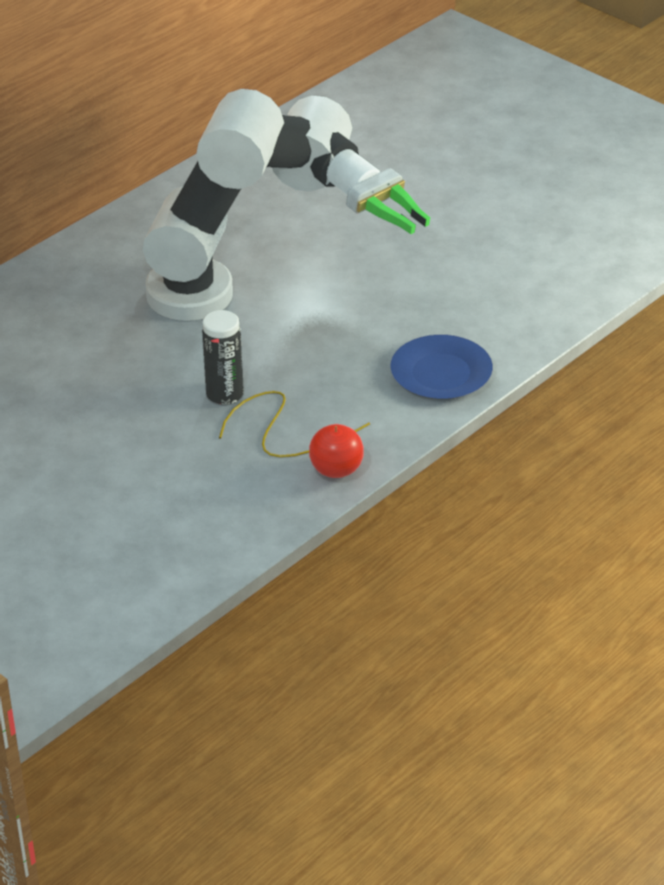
How far from the camera would you say the jar located at (x=222, y=357) is, in feet? 11.5 feet.
How much farther off is pixel (x=386, y=499) than the plate located at (x=441, y=366), in feet? 2.2 feet.
For pixel (x=569, y=410) and pixel (x=272, y=422), which is farther from the camera? Pixel (x=569, y=410).
How much distance separates the camera from pixel (x=41, y=462), in feet? 11.4 feet.
What's the camera depth reading for pixel (x=424, y=222), in feet? 11.7 feet.
distance camera pixel (x=314, y=461)
Answer in feet. 11.1 feet.
What's the z-distance of pixel (x=120, y=275) from the camera, in feet? 12.6 feet.
